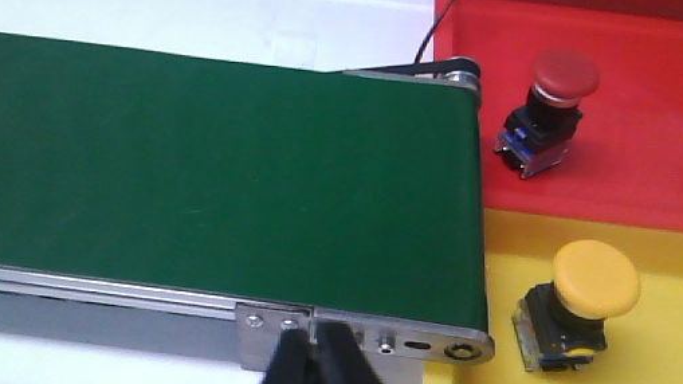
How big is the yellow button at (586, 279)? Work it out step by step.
Actual span ≈ 3.7 cm
Edges: (553, 279), (639, 279)
Span in pixels = 639 - 553 = 86 px
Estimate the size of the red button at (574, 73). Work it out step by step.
Actual span ≈ 3.4 cm
Edges: (536, 73), (599, 73)
Span in pixels = 599 - 536 = 63 px
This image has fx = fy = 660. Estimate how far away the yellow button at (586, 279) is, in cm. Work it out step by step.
Distance from the camera = focal length × actual span / span in pixels = 660 × 3.7 / 86 = 28.4 cm
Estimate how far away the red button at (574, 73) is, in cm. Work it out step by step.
Distance from the camera = focal length × actual span / span in pixels = 660 × 3.4 / 63 = 35.6 cm
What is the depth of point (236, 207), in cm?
31.4
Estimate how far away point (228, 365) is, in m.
0.340
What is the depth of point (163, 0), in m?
0.508
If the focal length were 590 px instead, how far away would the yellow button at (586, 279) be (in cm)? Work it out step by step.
Distance from the camera = focal length × actual span / span in pixels = 590 × 3.7 / 86 = 25.4 cm
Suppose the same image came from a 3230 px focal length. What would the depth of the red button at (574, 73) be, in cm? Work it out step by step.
Distance from the camera = focal length × actual span / span in pixels = 3230 × 3.4 / 63 = 174.3 cm
